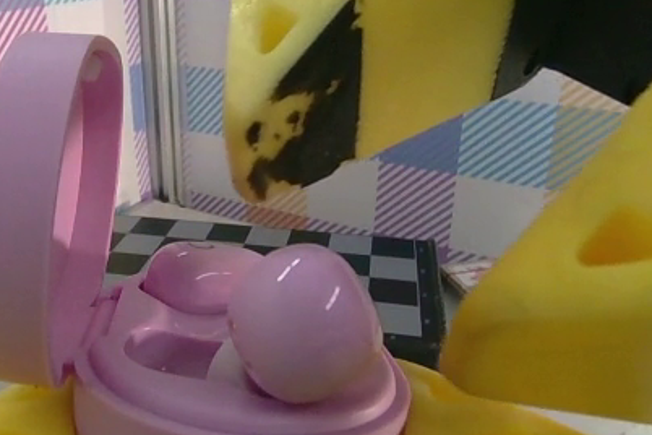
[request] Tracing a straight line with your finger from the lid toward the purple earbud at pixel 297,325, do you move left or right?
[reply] right
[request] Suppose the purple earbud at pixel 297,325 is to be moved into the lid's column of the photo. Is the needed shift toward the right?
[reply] no
